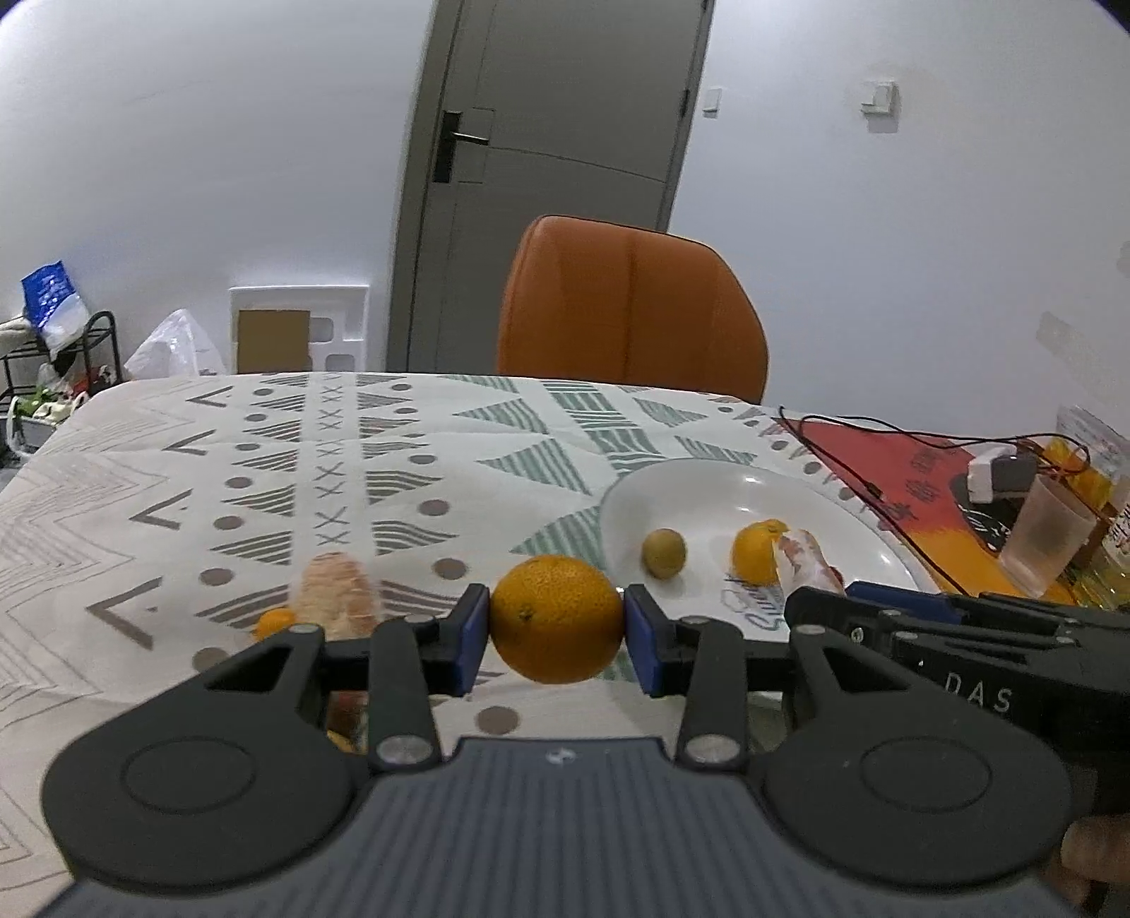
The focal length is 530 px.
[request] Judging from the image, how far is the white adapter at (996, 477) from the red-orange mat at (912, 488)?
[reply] Looks like 14 centimetres.
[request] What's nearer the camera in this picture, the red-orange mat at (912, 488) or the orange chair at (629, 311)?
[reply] That would be the red-orange mat.
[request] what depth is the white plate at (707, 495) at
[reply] 33 centimetres.
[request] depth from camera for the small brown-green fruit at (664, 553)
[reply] Around 28 centimetres.
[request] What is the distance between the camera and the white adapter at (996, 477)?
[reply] Maybe 47 centimetres.
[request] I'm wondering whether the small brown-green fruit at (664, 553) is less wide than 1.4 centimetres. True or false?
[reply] False.
